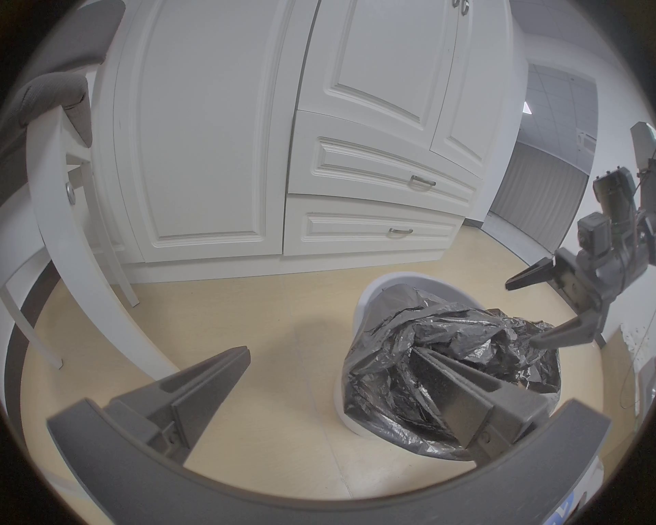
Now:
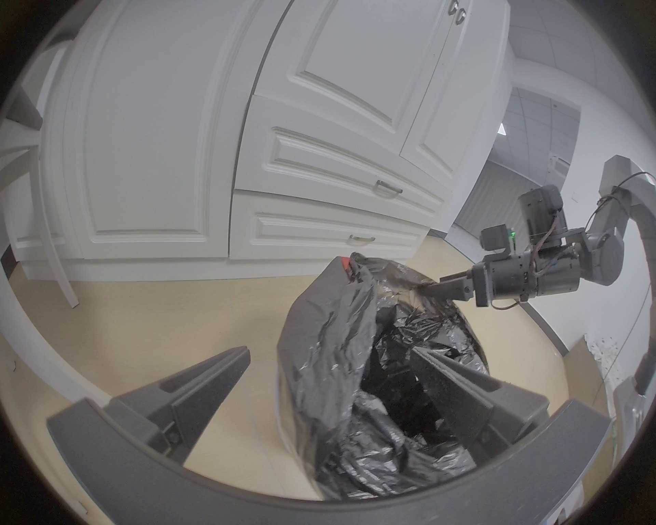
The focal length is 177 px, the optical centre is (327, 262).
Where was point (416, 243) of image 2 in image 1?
[452, 232]
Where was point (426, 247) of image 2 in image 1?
[463, 237]
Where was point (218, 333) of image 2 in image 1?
[277, 321]
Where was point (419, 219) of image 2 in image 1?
[454, 209]
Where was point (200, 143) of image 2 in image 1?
[254, 155]
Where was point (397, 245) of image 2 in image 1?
[434, 236]
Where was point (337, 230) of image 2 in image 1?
[377, 225]
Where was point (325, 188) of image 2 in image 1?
[366, 187]
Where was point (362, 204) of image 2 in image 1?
[399, 198]
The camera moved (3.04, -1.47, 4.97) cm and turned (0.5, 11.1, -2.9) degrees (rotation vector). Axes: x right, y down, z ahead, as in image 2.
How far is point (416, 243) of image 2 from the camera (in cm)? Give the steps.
In image 1: (452, 232)
Lens distortion: too large to triangulate
Depth ≈ 76.7 cm
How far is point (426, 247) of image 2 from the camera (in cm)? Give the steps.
In image 1: (463, 237)
Lens distortion: too large to triangulate
Depth ≈ 145.9 cm
